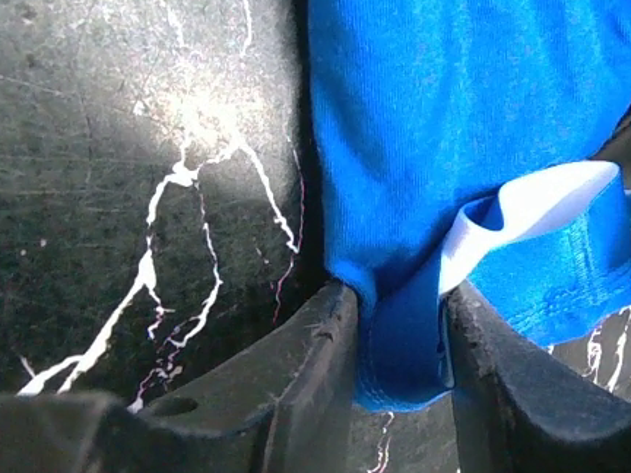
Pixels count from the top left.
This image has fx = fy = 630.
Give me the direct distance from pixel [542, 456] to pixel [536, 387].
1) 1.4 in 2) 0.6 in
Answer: 1) 1.4 in
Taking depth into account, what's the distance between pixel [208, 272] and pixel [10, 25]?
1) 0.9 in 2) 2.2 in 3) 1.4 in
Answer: 2) 2.2 in
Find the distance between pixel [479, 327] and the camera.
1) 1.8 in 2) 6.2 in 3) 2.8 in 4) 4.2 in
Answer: 4) 4.2 in
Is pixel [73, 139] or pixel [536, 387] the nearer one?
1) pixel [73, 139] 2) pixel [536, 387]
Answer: 2) pixel [536, 387]
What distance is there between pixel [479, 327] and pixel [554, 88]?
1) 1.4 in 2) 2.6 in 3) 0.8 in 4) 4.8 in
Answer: 2) 2.6 in
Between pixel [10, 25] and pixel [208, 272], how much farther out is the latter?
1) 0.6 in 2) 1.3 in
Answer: 2) 1.3 in
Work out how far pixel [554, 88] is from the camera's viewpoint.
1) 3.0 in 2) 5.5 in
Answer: 2) 5.5 in
